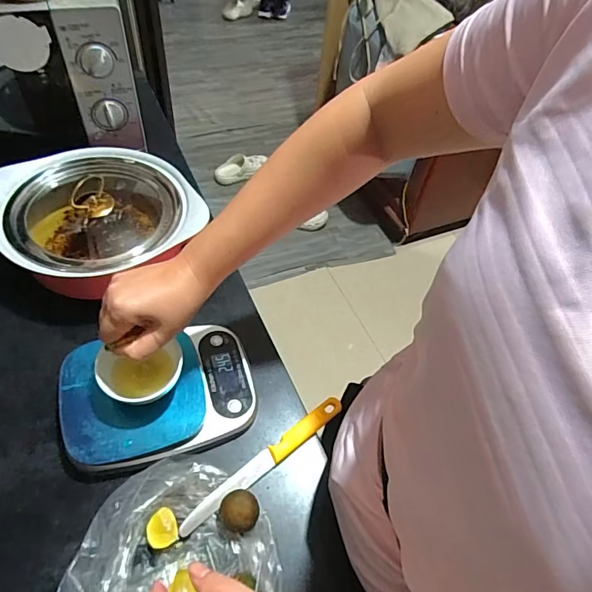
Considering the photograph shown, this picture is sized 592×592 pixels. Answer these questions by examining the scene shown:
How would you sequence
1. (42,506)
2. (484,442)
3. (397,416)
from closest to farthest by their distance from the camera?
(484,442) < (397,416) < (42,506)

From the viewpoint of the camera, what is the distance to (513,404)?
0.191 m

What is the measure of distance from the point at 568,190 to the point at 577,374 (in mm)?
83

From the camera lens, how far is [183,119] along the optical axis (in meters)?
2.301

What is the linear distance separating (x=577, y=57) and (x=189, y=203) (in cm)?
48.3

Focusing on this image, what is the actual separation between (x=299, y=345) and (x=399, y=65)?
1144mm

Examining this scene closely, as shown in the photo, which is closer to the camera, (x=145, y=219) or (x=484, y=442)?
(x=484, y=442)

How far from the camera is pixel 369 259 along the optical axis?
181.1cm

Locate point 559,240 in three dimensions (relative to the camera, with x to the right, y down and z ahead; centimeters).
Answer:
(11.4, -2.4, 19.4)

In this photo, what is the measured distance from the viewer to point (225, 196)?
1991 millimetres

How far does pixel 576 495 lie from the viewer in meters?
0.163

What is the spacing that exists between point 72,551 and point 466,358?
405mm

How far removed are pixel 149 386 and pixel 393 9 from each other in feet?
4.280

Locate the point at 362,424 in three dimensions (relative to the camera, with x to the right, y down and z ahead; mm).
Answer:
(58, 113, 395)

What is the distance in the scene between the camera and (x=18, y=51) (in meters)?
0.551

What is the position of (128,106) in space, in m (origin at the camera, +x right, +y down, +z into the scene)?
(-0.246, -0.277, 0.658)

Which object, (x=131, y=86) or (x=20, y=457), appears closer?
(x=20, y=457)

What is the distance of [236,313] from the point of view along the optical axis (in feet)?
1.957

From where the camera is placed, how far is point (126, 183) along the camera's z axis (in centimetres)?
66.8

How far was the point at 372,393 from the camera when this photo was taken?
42.2 cm

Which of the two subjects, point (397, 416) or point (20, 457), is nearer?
point (397, 416)

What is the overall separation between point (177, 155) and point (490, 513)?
735mm

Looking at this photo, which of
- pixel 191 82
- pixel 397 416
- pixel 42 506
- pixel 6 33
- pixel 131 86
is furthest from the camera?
pixel 191 82
